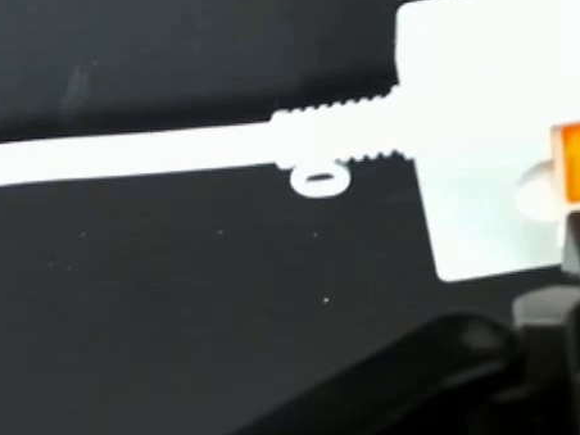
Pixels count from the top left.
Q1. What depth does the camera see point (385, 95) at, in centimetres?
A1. 21

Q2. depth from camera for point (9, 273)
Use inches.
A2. 10

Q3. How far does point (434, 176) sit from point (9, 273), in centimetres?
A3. 13

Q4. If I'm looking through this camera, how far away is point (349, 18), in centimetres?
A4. 20

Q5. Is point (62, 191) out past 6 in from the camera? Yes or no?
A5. Yes.

